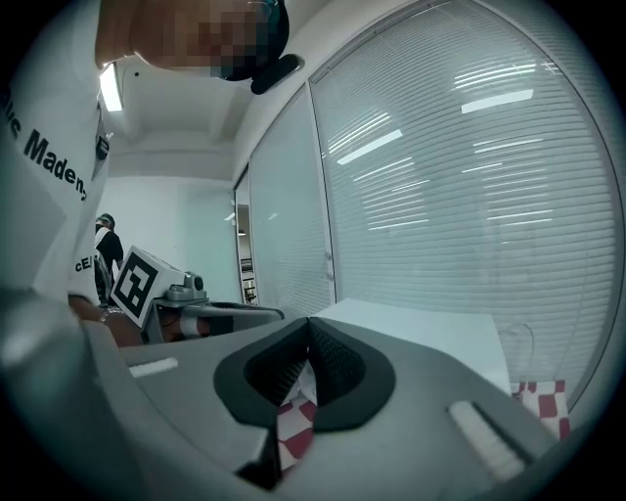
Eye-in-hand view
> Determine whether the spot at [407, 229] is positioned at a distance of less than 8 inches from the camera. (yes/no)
no
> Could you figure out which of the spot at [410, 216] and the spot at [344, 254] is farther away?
the spot at [344, 254]
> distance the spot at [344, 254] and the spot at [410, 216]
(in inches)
12.1 inches
